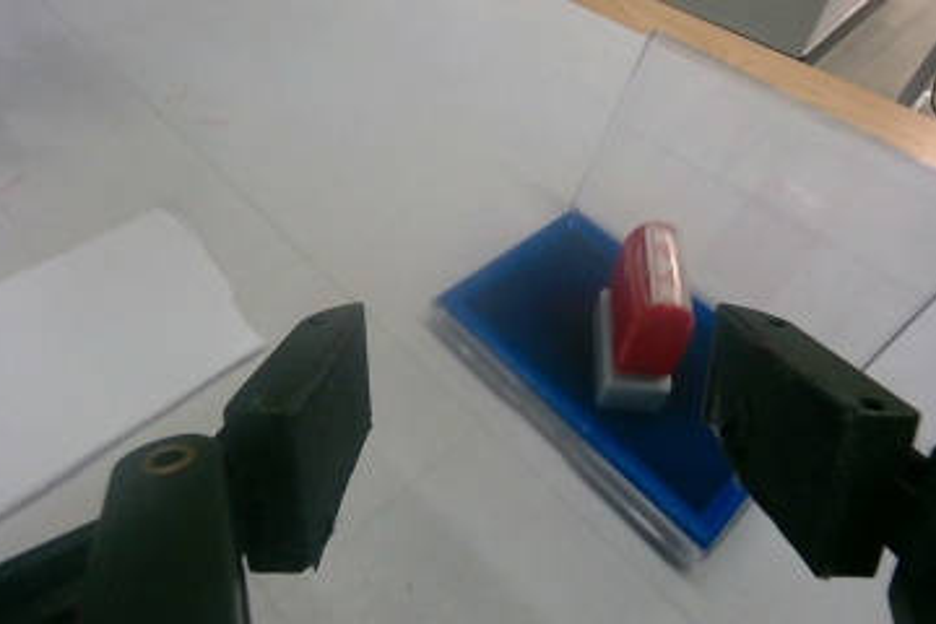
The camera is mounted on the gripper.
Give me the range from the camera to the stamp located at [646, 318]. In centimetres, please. 17.8 centimetres
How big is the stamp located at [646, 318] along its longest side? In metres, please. 0.066 metres
